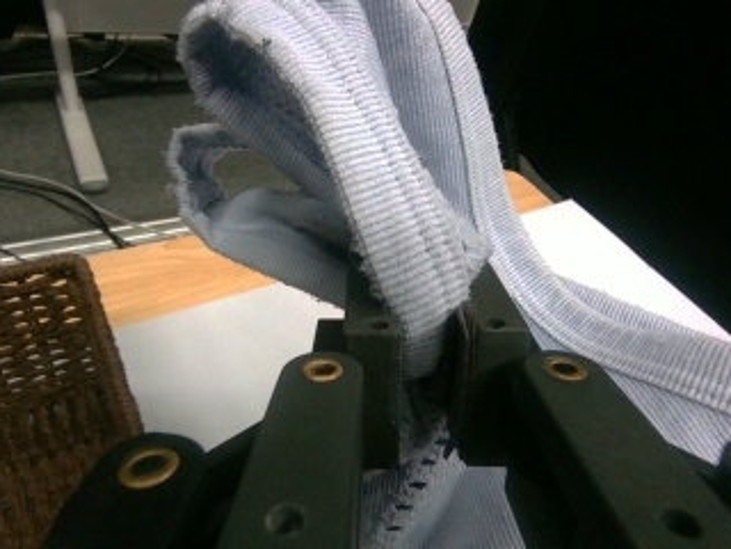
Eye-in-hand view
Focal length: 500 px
- the surface at [617, 191] to the surface at [439, 419] straight line (centimeters): 126.8
- the surface at [439, 419] depth from viewpoint (centimeters): 9.8
- camera range gap the surface at [35, 46] over the surface at [617, 191] (centimeters): 48.0
- spatial distance the surface at [49, 213] to the surface at [35, 46] (centimeters): 85.8
- line length the surface at [597, 399] to the surface at [97, 392] (centimeters): 32.7
- camera depth of the surface at [597, 399] (centimeters): 6.7
- depth of the surface at [154, 158] (centimeters): 142.8
- estimated depth of the surface at [49, 213] (centimeters): 120.4
